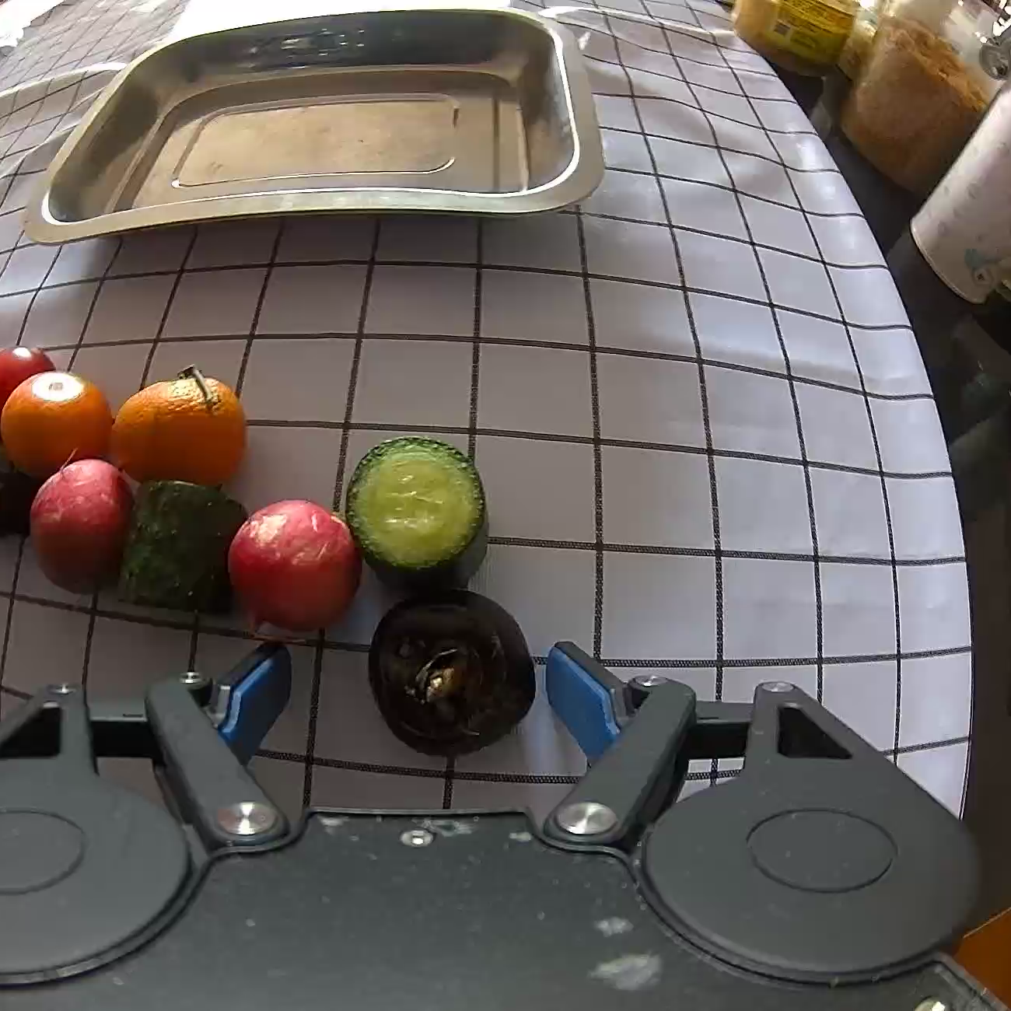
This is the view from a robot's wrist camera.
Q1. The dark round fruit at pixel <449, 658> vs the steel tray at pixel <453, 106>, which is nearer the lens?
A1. The dark round fruit is nearer.

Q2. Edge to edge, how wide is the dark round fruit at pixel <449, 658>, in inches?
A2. Best guess: 1.5 inches.

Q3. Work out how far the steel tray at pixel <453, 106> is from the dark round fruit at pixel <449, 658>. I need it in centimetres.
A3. I get 26.2 centimetres.

